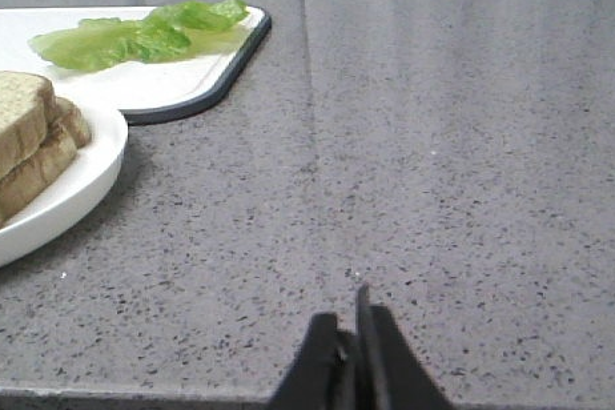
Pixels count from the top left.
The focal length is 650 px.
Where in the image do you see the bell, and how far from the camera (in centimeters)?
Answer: no bell visible
